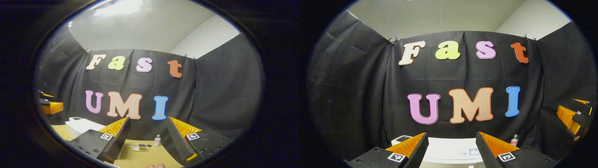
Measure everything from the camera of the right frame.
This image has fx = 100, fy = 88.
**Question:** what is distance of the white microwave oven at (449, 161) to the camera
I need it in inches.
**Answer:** around 11.0 inches

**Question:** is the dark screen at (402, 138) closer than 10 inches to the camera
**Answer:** no

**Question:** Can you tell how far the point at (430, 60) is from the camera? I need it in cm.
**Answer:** around 86.6 centimeters

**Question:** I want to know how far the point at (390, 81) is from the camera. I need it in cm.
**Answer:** around 84.3 centimeters

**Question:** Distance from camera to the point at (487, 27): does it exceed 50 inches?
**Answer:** yes

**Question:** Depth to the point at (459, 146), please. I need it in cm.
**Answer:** around 41.5 centimeters

